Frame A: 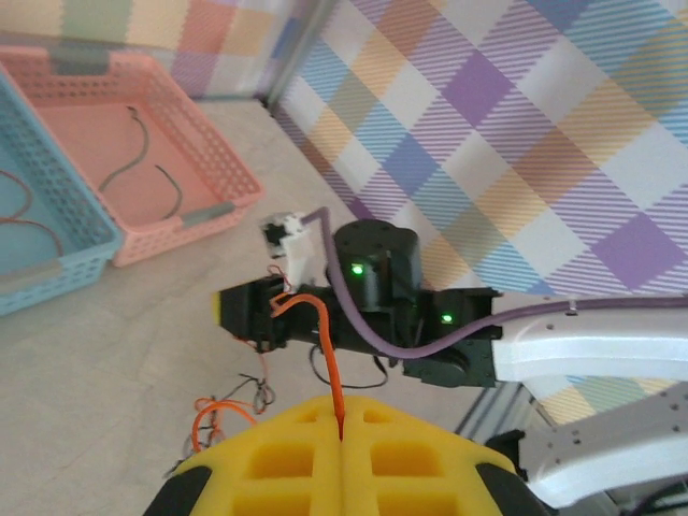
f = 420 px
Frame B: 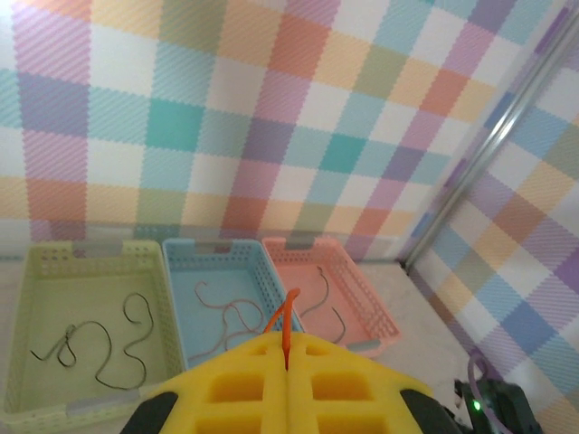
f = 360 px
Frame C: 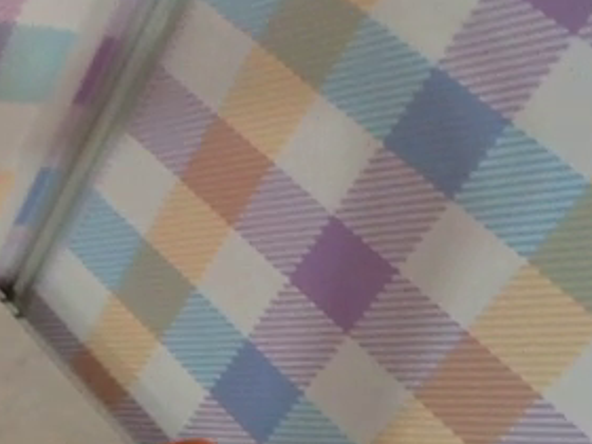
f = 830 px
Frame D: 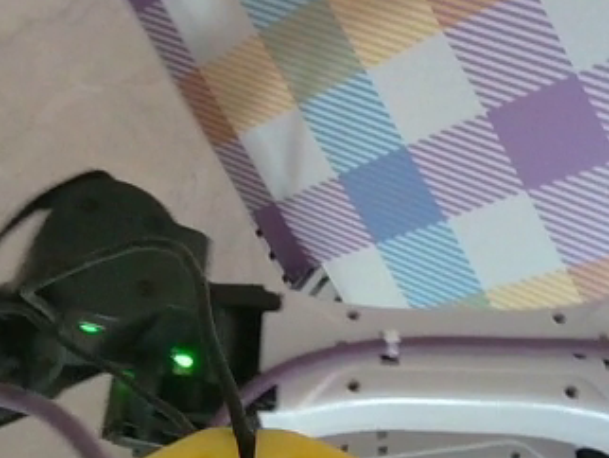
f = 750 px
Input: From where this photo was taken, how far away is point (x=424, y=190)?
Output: 778 millimetres
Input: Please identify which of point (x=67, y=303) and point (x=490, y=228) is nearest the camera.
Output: point (x=67, y=303)
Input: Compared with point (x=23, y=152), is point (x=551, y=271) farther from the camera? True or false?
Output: true
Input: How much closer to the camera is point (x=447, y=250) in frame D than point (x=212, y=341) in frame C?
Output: 138 millimetres
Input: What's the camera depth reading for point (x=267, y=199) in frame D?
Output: 860 millimetres
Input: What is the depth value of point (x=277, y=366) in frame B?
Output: 72 millimetres
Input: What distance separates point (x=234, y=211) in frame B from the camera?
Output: 764 millimetres
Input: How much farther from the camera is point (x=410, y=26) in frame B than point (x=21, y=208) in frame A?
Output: 162 millimetres
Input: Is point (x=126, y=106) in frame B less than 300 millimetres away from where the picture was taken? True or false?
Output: false
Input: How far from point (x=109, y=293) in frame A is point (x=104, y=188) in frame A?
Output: 155 millimetres
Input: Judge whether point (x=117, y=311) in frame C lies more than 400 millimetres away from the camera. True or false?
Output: true
